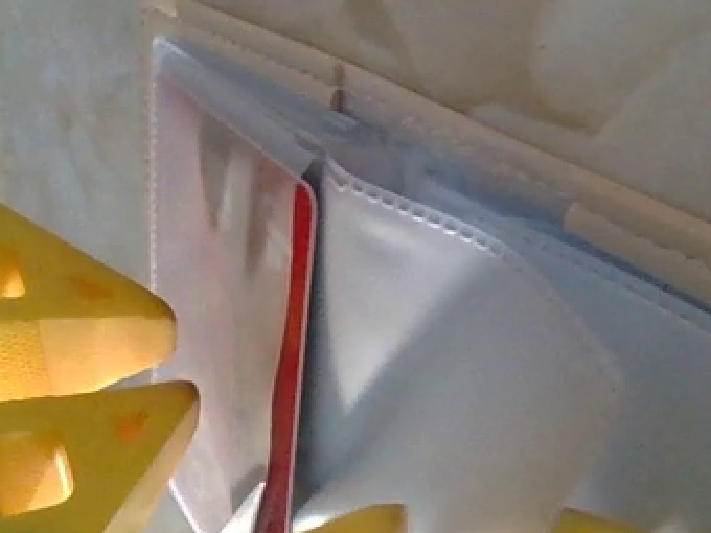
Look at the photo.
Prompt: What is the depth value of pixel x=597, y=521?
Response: 0.083 m or so.

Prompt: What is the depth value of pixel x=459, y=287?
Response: 0.101 m or so.

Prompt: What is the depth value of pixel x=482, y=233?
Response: 0.096 m or so.

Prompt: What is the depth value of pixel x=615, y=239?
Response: 0.087 m or so.

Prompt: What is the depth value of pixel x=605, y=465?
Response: 0.093 m or so.

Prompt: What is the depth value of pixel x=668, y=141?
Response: 0.080 m or so.

